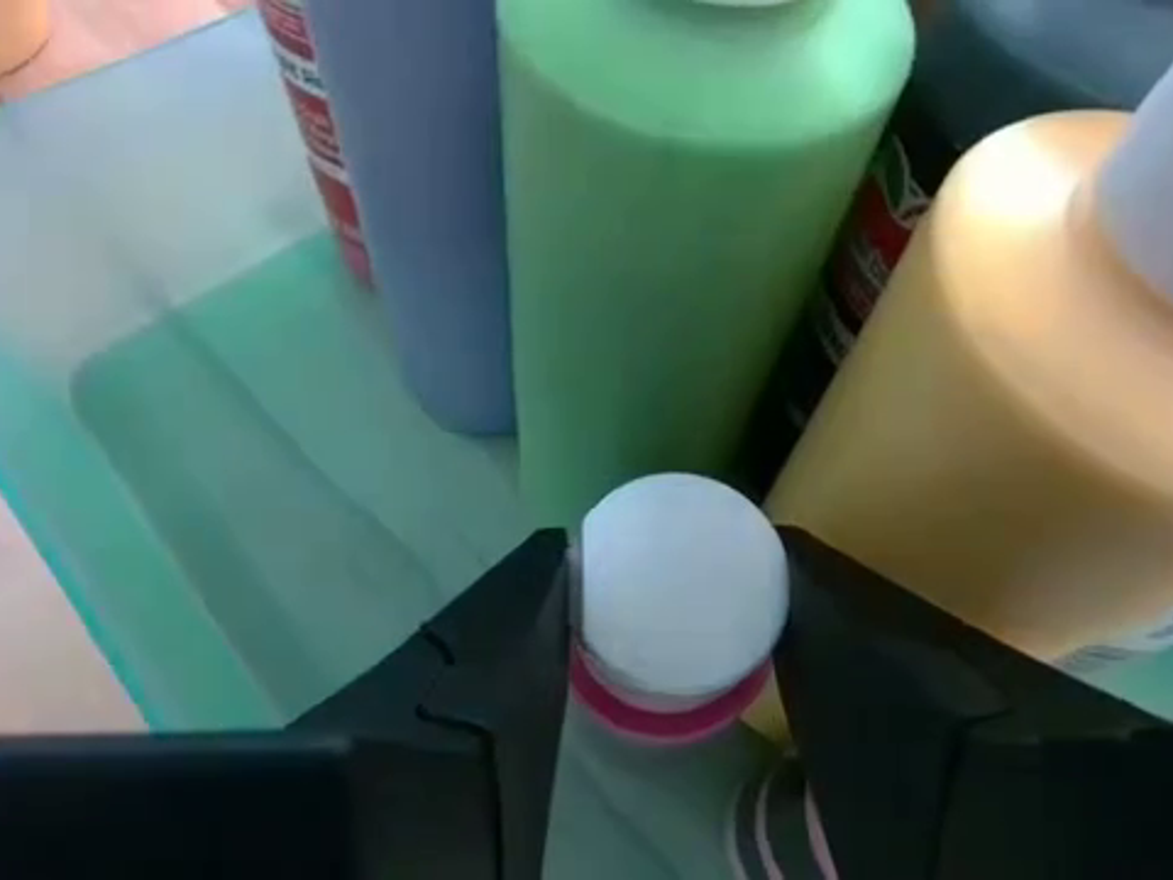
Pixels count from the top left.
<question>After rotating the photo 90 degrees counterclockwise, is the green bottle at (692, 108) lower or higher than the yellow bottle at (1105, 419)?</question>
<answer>Lower.</answer>
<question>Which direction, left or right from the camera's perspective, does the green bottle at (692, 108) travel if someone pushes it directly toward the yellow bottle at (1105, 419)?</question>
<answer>Right.</answer>
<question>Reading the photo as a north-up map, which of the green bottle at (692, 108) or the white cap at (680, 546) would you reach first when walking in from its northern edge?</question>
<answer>The green bottle.</answer>
